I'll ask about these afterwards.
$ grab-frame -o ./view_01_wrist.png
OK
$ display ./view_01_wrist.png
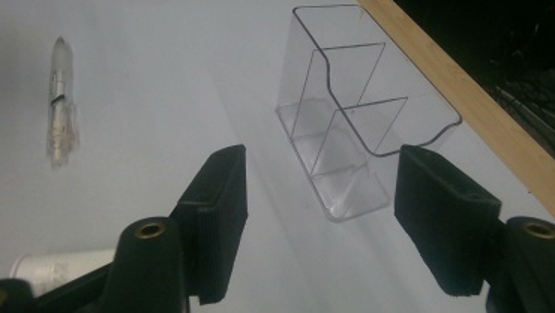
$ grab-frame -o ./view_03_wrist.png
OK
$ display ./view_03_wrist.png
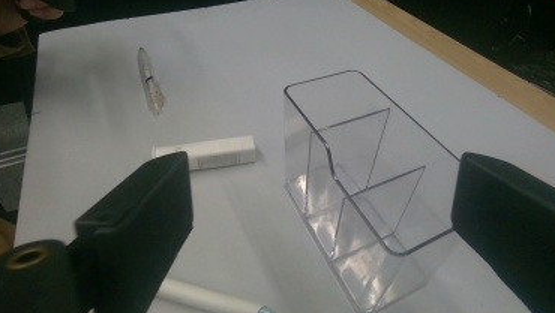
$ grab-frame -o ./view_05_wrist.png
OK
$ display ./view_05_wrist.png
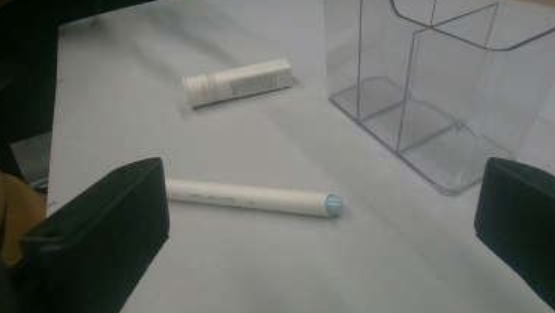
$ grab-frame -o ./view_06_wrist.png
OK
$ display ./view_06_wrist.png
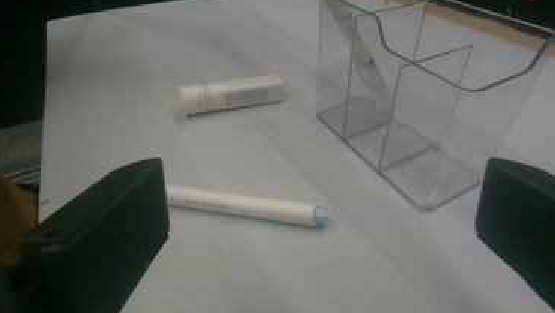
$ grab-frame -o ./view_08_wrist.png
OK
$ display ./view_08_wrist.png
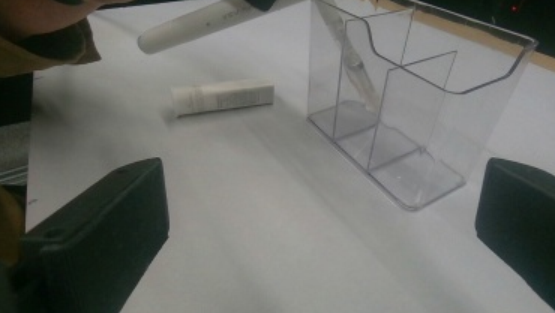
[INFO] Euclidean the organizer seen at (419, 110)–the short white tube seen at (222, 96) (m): 0.170
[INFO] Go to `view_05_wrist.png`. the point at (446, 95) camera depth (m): 0.148
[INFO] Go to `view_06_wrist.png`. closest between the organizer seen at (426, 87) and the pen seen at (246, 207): organizer
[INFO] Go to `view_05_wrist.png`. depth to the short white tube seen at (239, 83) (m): 0.267
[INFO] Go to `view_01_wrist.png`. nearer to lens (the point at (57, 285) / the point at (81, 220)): point at (57, 285)
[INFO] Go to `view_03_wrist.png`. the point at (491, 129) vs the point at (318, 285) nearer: point at (318, 285)
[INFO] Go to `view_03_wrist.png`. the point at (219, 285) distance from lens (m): 0.228
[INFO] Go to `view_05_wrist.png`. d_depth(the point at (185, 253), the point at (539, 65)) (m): 0.037
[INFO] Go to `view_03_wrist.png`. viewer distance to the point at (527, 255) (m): 0.069
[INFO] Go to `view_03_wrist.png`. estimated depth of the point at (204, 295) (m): 0.212
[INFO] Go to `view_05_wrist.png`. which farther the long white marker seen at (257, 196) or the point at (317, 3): point at (317, 3)
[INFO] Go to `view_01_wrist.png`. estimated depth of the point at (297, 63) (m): 0.242
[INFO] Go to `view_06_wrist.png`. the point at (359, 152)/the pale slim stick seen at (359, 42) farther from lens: point at (359, 152)
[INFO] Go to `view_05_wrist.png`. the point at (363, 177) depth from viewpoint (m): 0.196
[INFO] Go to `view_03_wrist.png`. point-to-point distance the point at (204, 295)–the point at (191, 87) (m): 0.257
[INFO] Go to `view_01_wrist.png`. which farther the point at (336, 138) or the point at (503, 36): point at (503, 36)
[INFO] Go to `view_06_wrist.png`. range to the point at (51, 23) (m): 0.485
